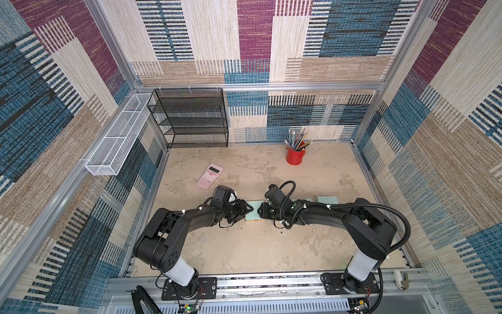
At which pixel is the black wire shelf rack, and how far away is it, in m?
(187, 116), 1.101 m
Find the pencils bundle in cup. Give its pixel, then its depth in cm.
(297, 143), 109.0 cm
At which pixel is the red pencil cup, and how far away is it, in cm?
(294, 157), 111.2 cm
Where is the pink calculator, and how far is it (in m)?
(213, 171), 1.080 m
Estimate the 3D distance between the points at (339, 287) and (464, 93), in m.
0.768
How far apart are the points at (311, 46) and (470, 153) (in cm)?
66.5
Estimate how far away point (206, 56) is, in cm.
85.2
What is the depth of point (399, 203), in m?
0.912
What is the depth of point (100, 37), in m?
0.749
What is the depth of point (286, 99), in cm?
104.1
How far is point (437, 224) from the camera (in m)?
0.723
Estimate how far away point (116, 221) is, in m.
0.820
